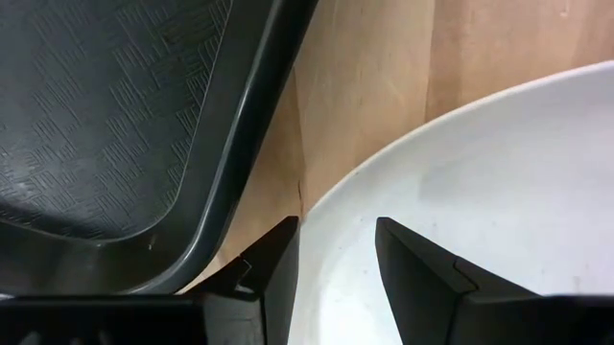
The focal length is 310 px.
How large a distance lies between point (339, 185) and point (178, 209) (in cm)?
6.2

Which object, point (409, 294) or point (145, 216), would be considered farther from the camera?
point (145, 216)

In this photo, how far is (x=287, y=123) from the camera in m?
0.11

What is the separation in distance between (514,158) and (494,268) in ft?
0.16

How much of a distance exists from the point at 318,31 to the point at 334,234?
0.254 ft

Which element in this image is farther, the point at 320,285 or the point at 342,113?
the point at 320,285

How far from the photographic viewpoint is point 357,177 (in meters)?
0.12

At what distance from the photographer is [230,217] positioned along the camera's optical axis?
100 millimetres

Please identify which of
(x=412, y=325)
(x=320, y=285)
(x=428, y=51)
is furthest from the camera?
(x=320, y=285)

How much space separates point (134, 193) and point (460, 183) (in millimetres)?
126

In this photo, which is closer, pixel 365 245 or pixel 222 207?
pixel 222 207

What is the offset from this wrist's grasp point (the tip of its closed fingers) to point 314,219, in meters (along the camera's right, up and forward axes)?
(-0.008, 0.001, 0.014)

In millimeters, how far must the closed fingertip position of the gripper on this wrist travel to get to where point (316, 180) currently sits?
20

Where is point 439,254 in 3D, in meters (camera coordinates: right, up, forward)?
(0.032, -0.019, 0.075)

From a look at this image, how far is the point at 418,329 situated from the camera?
74 millimetres

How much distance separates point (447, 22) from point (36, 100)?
139 millimetres

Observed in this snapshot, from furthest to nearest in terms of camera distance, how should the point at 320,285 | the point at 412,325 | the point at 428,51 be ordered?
the point at 320,285 > the point at 428,51 > the point at 412,325

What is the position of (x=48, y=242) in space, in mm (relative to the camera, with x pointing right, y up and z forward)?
(-105, -27, 123)

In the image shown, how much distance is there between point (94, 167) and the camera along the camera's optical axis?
11.4 centimetres

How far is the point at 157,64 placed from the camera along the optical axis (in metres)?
0.10

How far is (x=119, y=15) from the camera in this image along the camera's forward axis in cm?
9.5

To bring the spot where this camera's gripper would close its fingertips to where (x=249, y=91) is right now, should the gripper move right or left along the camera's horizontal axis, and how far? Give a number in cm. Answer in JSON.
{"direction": "left", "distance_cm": 2.6}

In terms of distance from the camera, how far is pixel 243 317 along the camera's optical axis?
0.156ft

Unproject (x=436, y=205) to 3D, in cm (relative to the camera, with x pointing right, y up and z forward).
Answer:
(5.1, -1.2, 12.4)

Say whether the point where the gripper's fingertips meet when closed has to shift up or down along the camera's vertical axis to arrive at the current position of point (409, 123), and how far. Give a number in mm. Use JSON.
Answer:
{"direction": "up", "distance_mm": 38}

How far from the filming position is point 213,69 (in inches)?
3.95

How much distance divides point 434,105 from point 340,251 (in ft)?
0.23
